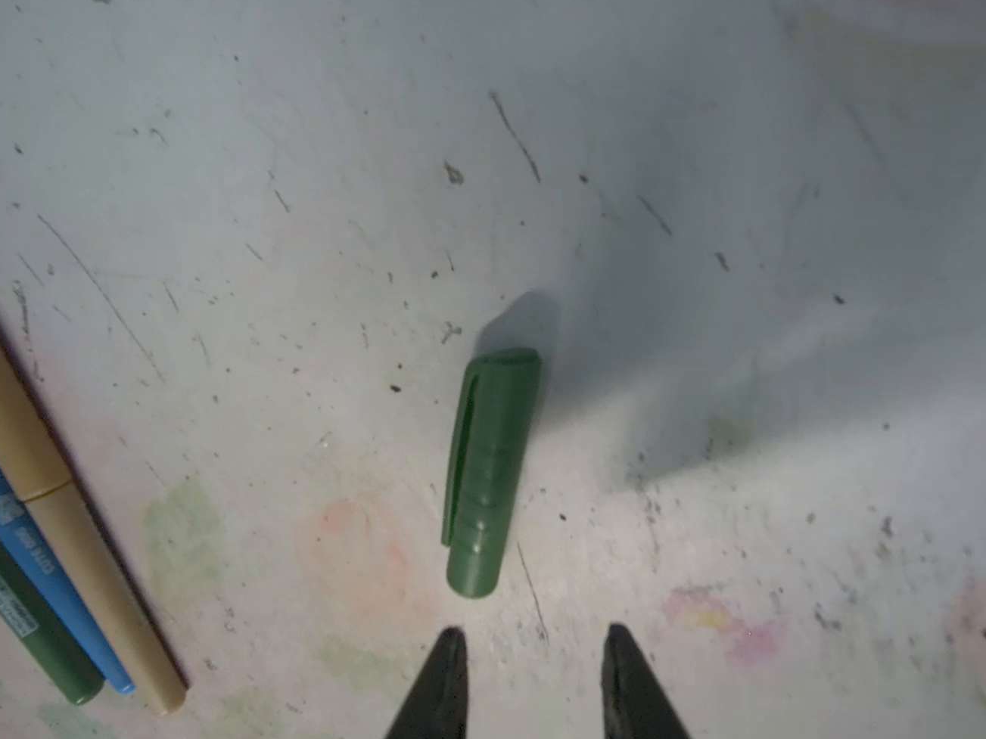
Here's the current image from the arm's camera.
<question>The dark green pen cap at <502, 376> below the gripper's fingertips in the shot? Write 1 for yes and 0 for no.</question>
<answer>0</answer>
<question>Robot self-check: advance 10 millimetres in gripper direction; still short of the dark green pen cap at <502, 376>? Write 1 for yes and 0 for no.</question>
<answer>1</answer>
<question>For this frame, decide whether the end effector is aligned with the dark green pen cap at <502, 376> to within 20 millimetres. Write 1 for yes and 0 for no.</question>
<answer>0</answer>
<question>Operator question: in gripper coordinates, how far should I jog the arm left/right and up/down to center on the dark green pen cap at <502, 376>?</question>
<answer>left: 5 millimetres / up: 37 millimetres</answer>
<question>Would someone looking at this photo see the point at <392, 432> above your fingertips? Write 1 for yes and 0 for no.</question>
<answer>1</answer>
